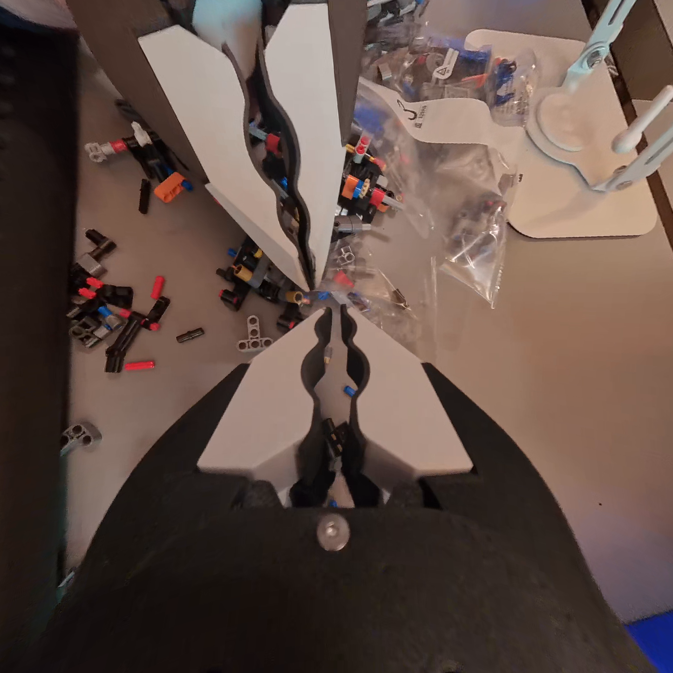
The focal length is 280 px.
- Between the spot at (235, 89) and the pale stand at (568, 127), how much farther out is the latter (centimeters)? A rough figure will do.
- ~17 cm.
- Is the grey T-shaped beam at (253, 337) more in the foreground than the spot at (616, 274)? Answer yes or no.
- Yes.
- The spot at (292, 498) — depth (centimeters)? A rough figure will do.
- ~17 cm.
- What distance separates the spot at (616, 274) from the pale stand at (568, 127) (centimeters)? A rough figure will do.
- ~14 cm.
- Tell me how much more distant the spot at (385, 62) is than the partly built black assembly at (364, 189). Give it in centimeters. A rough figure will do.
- ~4 cm.
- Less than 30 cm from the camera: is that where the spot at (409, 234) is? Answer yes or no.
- Yes.
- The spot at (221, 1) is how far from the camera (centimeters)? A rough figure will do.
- ~10 cm.
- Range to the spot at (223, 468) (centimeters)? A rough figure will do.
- ~6 cm.
